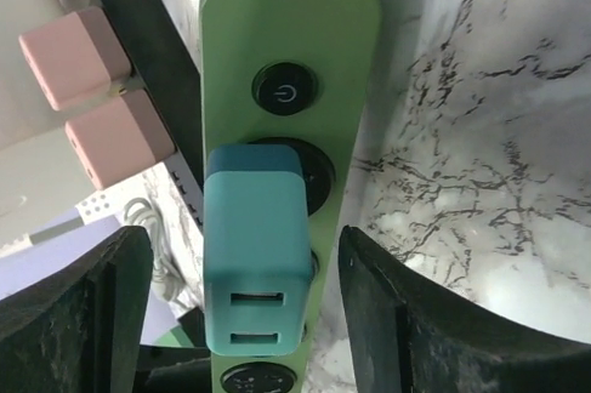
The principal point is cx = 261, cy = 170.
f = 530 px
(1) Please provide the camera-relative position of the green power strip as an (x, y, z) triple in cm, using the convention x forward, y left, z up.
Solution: 12.4, -0.7, 3.7
